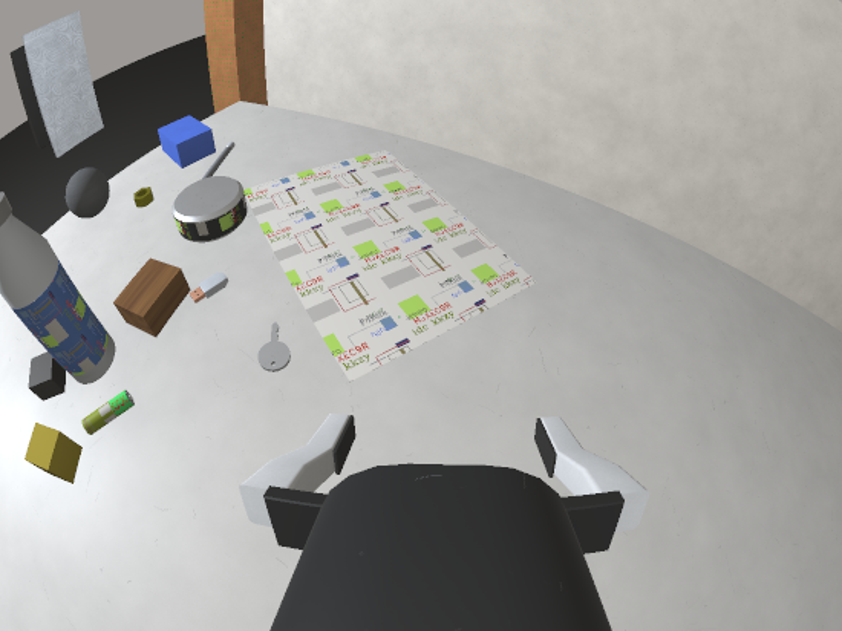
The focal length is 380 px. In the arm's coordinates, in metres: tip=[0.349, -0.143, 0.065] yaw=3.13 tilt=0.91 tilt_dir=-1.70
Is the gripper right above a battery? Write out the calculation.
Battery: pixel (107, 412)
Going straight down, the gripper lands at: (420, 487)
Gap right in the picture ≈ -0.246 m
Gap up in the picture ≈ 0.005 m
Picture right, in the arm's axes = (cos(yaw), sin(yaw)) = (cos(3.13), sin(3.13)) = (-1.000, 0.012)
Picture up, in the arm's axes = (-sin(yaw), cos(yaw)) = (-0.012, -1.000)
Move = gap right · picture right + gap up · picture up = -0.246 · (-1.000, 0.012) + 0.005 · (-0.012, -1.000) = (0.246, -0.008) m
Target = tip + move = (0.349, -0.143) + (0.246, -0.008) = (0.595, -0.151) m
Length of the move = √(0.246² + (-0.008)²) = 0.246 m
Lined up (within 0.02 m)? 0.246 ≥ 0.02, so no
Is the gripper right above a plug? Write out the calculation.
Plug: pixel (210, 287)
Going straight down, the gripper lands at: (420, 487)
Gap right in the picture ≈ -0.202 m
Gap up in the picture ≈ 0.145 m
Picture right, in the arm's axes = (cos(yaw), sin(yaw)) = (cos(3.13), sin(3.13)) = (-1.000, 0.012)
Picture up, in the arm's axes = (-sin(yaw), cos(yaw)) = (-0.012, -1.000)
Move = gap right · picture right + gap up · picture up = -0.202 · (-1.000, 0.012) + 0.145 · (-0.012, -1.000) = (0.200, -0.147) m
Target = tip + move = (0.349, -0.143) + (0.200, -0.147) = (0.549, -0.290) m
Length of the move = √(0.200² + (-0.147)²) = 0.248 m
Lined up (within 0.02 m)? 0.248 ≥ 0.02, so no
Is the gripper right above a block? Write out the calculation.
Block: pixel (152, 296)
Going straight down, the gripper lands at: (420, 487)
Gap right in the picture ≈ -0.242 m
Gap up in the picture ≈ 0.110 m
Picture right, in the arm's axes = (cos(yaw), sin(yaw)) = (cos(3.13), sin(3.13)) = (-1.000, 0.012)
Picture up, in the arm's axes = (-sin(yaw), cos(yaw)) = (-0.012, -1.000)
Move = gap right · picture right + gap up · picture up = -0.242 · (-1.000, 0.012) + 0.110 · (-0.012, -1.000) = (0.241, -0.113) m
Target = tip + move = (0.349, -0.143) + (0.241, -0.113) = (0.590, -0.256) m
Length of the move = √(0.241² + (-0.113)²) = 0.266 m
Lined up (within 0.02 m)? 0.266 ≥ 0.02, so no
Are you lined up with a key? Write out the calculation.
Key: pixel (274, 353)
Going straight down, the gripper lands at: (420, 487)
Gap right in the picture ≈ -0.121 m
Gap up in the picture ≈ 0.091 m
Picture right, in the arm's axes = (cos(yaw), sin(yaw)) = (cos(3.13), sin(3.13)) = (-1.000, 0.012)
Picture up, in the arm's axes = (-sin(yaw), cos(yaw)) = (-0.012, -1.000)
Move = gap right · picture right + gap up · picture up = -0.121 · (-1.000, 0.012) + 0.091 · (-0.012, -1.000) = (0.120, -0.092) m
Target = tip + move = (0.349, -0.143) + (0.120, -0.092) = (0.469, -0.235) m
Length of the move = √(0.120² + (-0.092)²) = 0.151 m
Lined up (within 0.02 m)? 0.151 ≥ 0.02, so no
